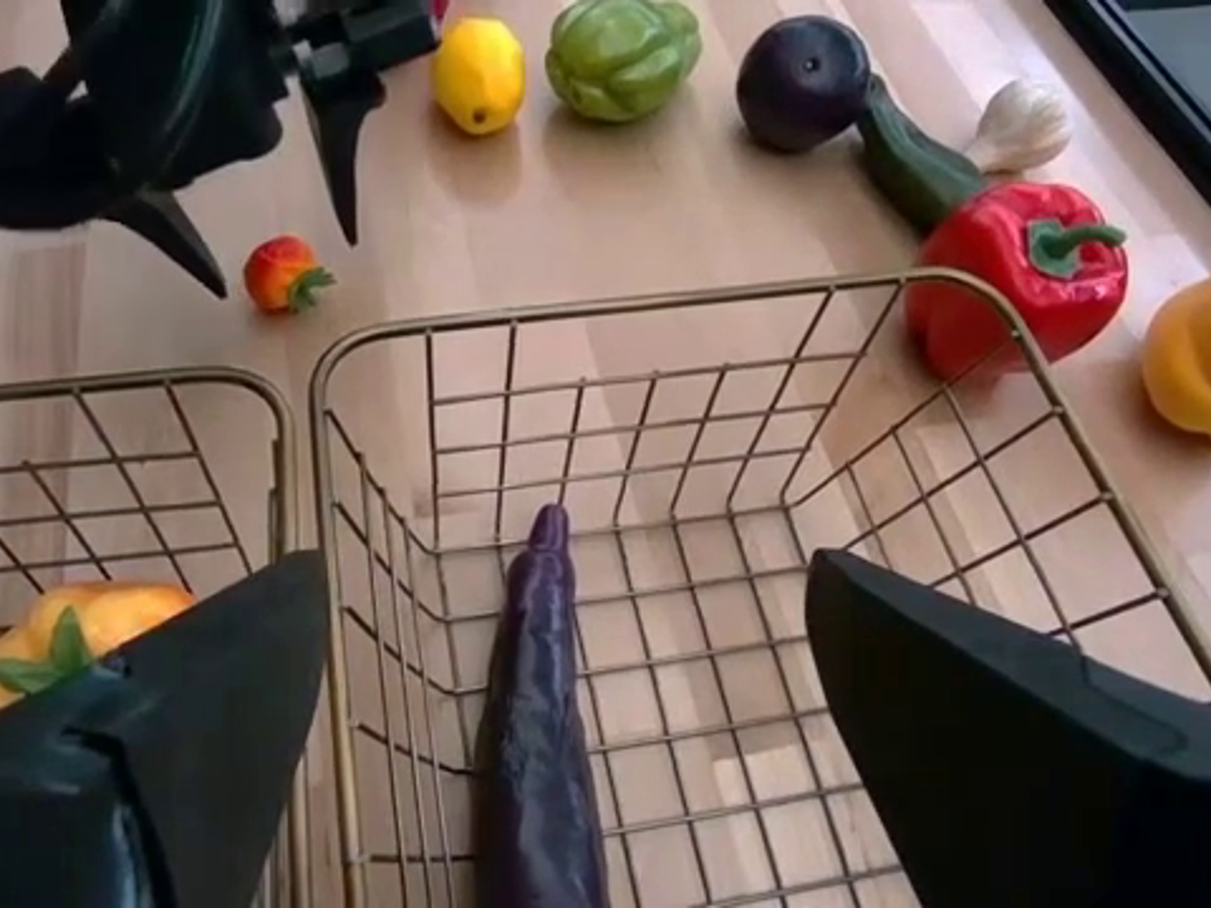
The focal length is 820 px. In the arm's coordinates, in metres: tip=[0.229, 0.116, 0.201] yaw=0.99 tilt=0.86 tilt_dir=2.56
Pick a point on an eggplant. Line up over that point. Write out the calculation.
Eggplant: pixel (541, 856)
Spot straight below the gripper: (536, 770)
Error right in the picture ≈ 0.001 m
Error up in the picture ≈ -0.025 m
Picture right, in the arm's axes = (cos(yaw), sin(yaw)) = (cos(0.99), sin(0.99)) = (0.549, 0.836)
Picture up, in the arm's axes = (-sin(yaw), cos(yaw)) = (-0.836, 0.549)
Move = error right * picture right + error up * picture up = 0.001 * (0.549, 0.836) + (-0.025) * (-0.836, 0.549) = (0.021, -0.013) m
Goal = tip + move = (0.229, 0.116) + (0.021, -0.013) = (0.250, 0.103) m
Distance to move = sqrt(0.021^2 + (-0.013)^2) = 0.025 m
Lined up to begin with (within 0.02 m)? 0.025 >= 0.02, so no
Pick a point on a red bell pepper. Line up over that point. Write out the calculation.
Red bell pepper: pixel (1028, 238)
Spot straight below the gripper: (536, 770)
Error right in the picture ≈ 0.210 m
Error up in the picture ≈ 0.206 m
Picture right, in the arm's axes = (cos(yaw), sin(yaw)) = (cos(0.99), sin(0.99)) = (0.549, 0.836)
Picture up, in the arm's axes = (-sin(yaw), cos(yaw)) = (-0.836, 0.549)
Move = error right * picture right + error up * picture up = 0.210 * (0.549, 0.836) + 0.206 * (-0.836, 0.549) = (-0.057, 0.289) m
Goal = tip + move = (0.229, 0.116) + (-0.057, 0.289) = (0.172, 0.405) m
Distance to move = sqrt((-0.057)^2 + 0.289^2) = 0.295 m
Lined up to begin with (within 0.02 m)? 0.295 >= 0.02, so no
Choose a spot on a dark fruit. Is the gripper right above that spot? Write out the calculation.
Dark fruit: pixel (803, 66)
Spot straight below the gripper: (536, 770)
Error right in the picture ≈ 0.148 m
Error up in the picture ≈ 0.348 m
Picture right, in the arm's axes = (cos(yaw), sin(yaw)) = (cos(0.99), sin(0.99)) = (0.549, 0.836)
Picture up, in the arm's axes = (-sin(yaw), cos(yaw)) = (-0.836, 0.549)
Move = error right * picture right + error up * picture up = 0.148 * (0.549, 0.836) + 0.348 * (-0.836, 0.549) = (-0.210, 0.315) m
Goal = tip + move = (0.229, 0.116) + (-0.210, 0.315) = (0.019, 0.431) m
Distance to move = sqrt((-0.210)^2 + 0.315^2) = 0.379 m
Lined up (within 0.02 m)? 0.379 >= 0.02, so no
